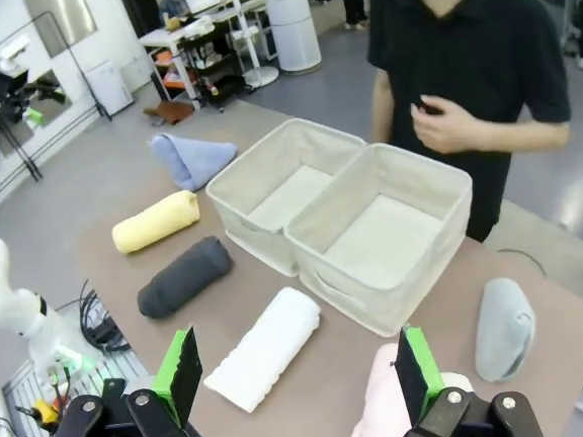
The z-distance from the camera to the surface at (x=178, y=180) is 931 mm.
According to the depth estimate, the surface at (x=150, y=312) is 662 mm from the camera.
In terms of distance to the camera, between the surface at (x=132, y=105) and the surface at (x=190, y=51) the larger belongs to the surface at (x=132, y=105).
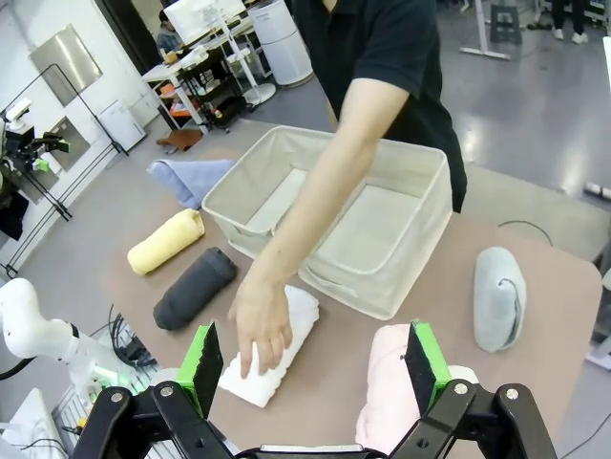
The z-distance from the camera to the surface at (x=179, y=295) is 682 mm.
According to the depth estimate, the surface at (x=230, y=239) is 802 mm from the camera.
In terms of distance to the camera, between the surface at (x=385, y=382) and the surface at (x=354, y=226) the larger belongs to the surface at (x=354, y=226).
